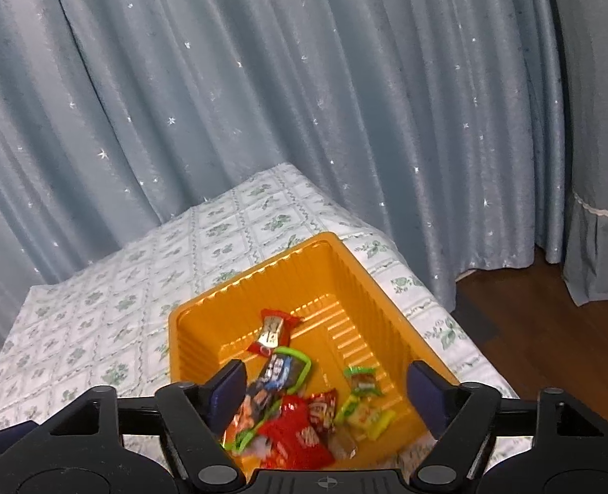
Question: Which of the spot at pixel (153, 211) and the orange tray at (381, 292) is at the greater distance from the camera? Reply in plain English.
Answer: The spot at pixel (153, 211) is further.

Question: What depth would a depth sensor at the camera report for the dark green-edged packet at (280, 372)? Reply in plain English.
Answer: 32.2 cm or so.

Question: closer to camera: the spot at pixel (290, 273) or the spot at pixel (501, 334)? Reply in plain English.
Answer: The spot at pixel (290, 273) sits closer.

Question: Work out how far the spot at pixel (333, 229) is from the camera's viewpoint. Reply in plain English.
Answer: Estimated at 54.2 cm.

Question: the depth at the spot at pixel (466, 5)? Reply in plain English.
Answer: 83.5 cm from the camera.

